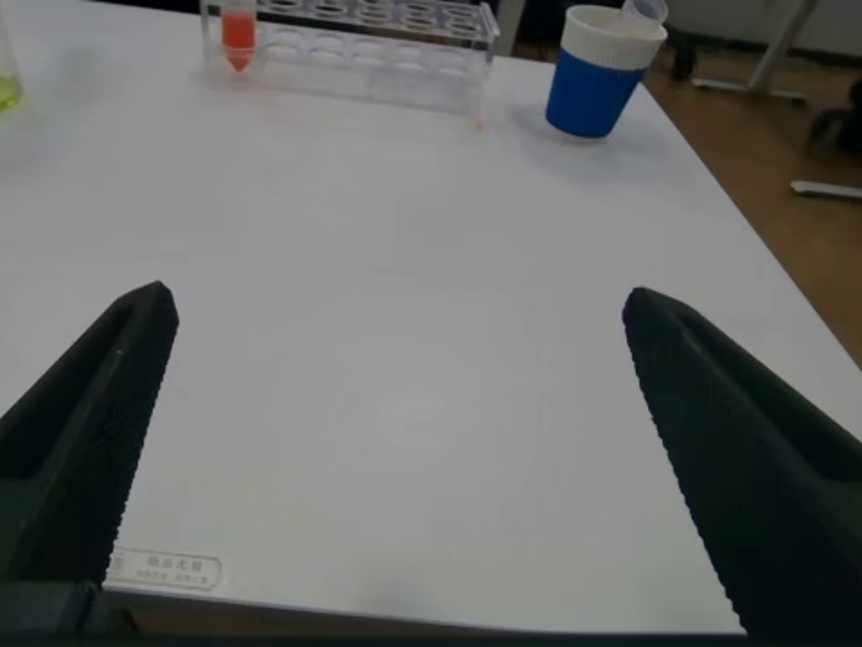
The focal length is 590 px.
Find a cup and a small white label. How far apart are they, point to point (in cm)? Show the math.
Cup: at (606, 53), depth ≈ 44.2 cm
Small white label: at (139, 567), depth ≈ 21.4 cm
Offset across the image ≈ 40.3 cm
Depth offset = 44.2 - 21.4 = 22.8 cm
Total distance = sqrt(offset across the image^2 + depth offset^2) = sqrt(40.3^2 + 22.8^2) = 46.3 cm
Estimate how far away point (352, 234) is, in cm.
37.3
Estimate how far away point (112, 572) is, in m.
0.212
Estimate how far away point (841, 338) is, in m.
1.509
